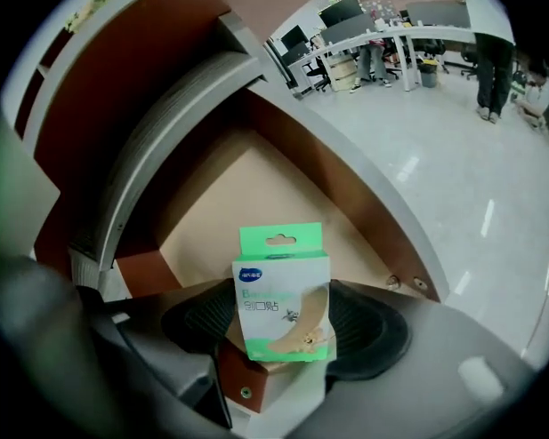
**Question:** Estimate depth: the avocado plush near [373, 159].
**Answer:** avocado plush not found

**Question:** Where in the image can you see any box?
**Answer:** [280, 275]

